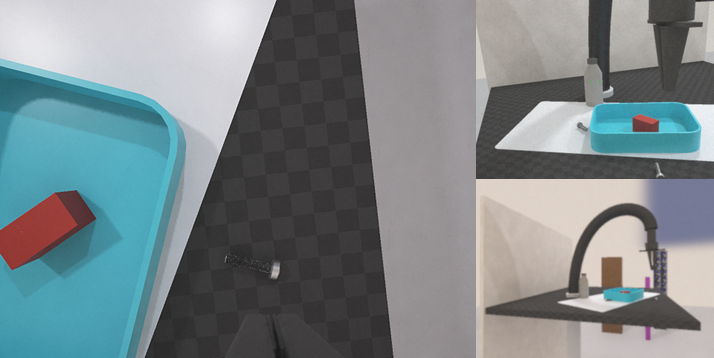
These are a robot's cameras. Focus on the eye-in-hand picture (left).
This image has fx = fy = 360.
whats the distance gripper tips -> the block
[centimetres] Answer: 18.8
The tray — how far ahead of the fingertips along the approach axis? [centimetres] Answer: 15.2
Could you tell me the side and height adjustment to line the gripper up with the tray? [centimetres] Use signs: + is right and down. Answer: (-10.8, -4.8)
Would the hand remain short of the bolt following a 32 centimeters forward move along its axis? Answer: no
